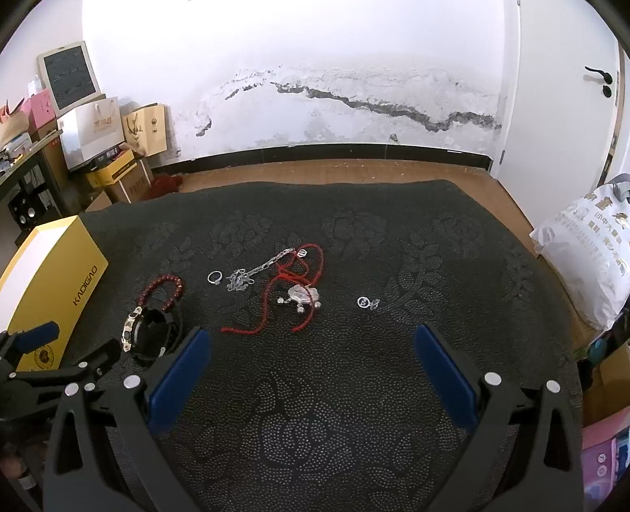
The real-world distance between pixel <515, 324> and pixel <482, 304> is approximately 2.1 inches.
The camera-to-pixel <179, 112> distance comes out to 49.4 inches.
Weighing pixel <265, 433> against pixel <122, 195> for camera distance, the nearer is pixel <265, 433>.
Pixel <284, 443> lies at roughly 6.3 inches from the camera.
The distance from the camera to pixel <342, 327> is 9.3 inches.
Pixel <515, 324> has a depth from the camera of 8.3 inches.
